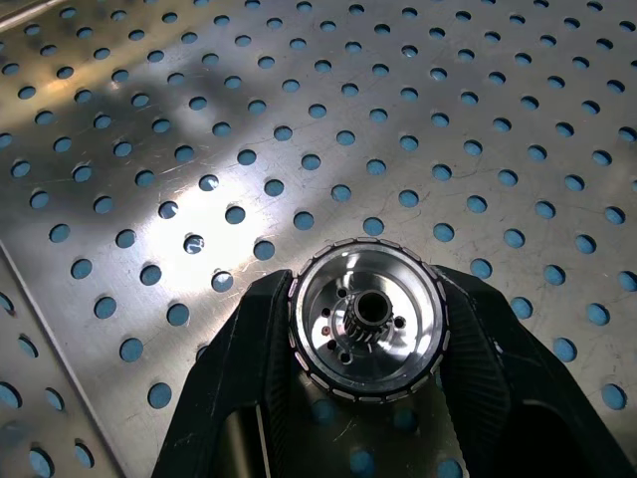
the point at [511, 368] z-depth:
2.4 in.
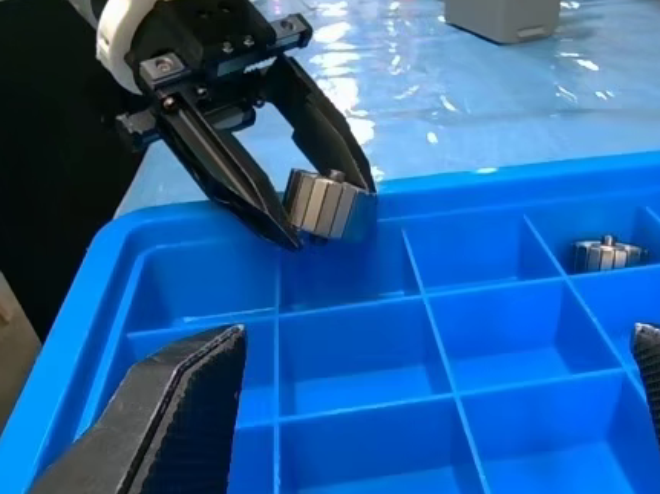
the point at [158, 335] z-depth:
8.4 in.
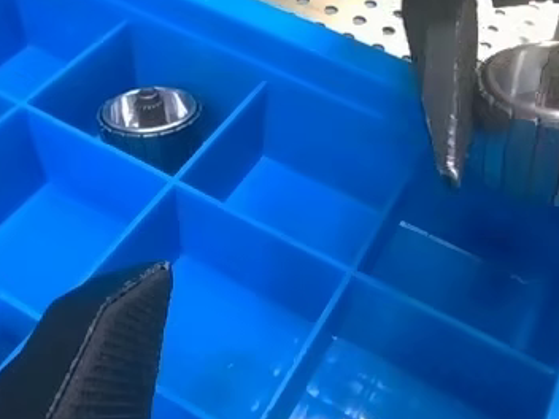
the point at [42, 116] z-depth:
7.3 in.
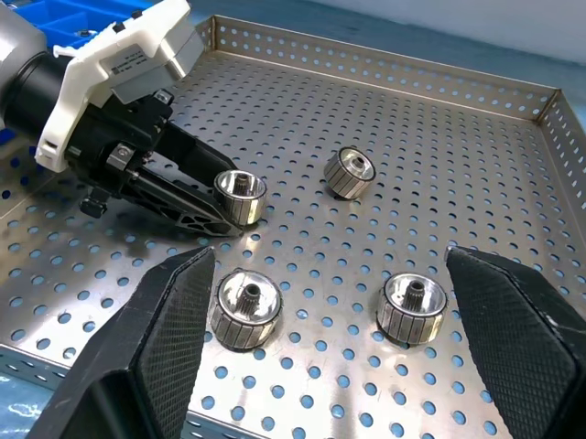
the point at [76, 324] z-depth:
7.4 in.
